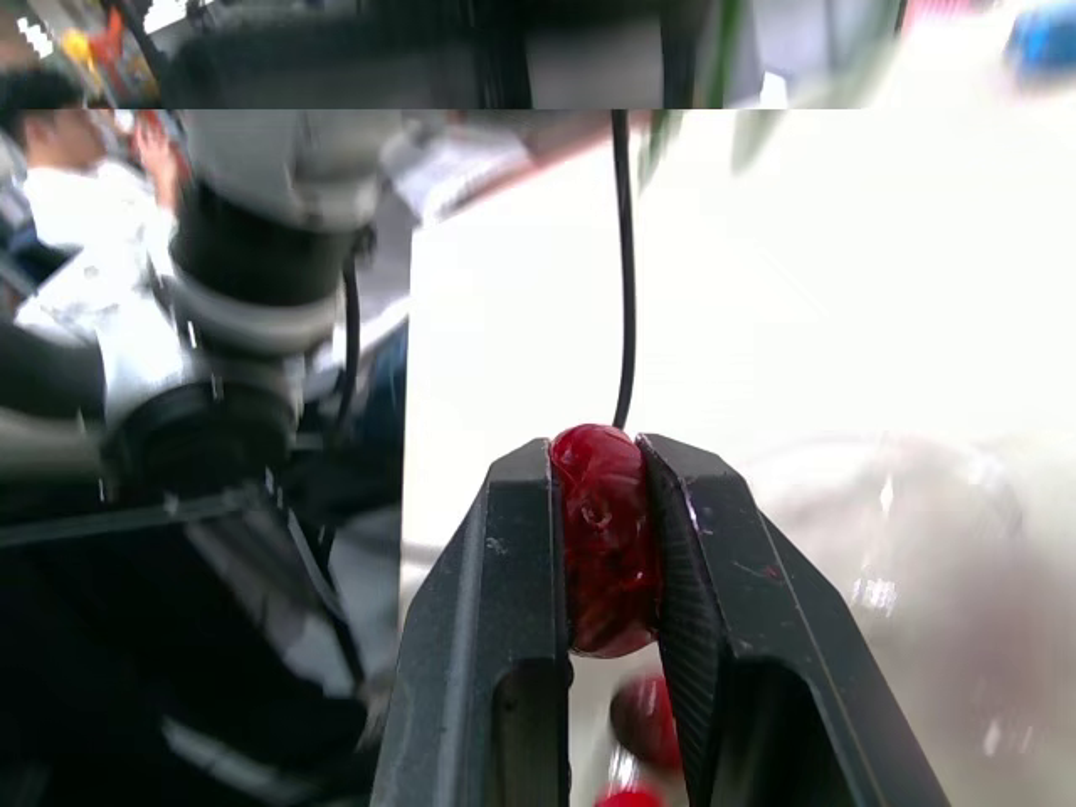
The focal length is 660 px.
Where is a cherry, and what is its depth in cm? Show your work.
Position in the image: (611, 547)
Opposite edges: (596, 426), (621, 655)
Apparent size = √((621 - 596)² + (655 - 426)²) = 230 px
True size ≈ 2.9 cm
Depth = focal length · true size / apparent size = 660 · 2.9 / 230 = 8.3 cm
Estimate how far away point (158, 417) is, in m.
0.23
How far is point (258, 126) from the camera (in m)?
0.18
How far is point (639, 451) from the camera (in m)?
0.09
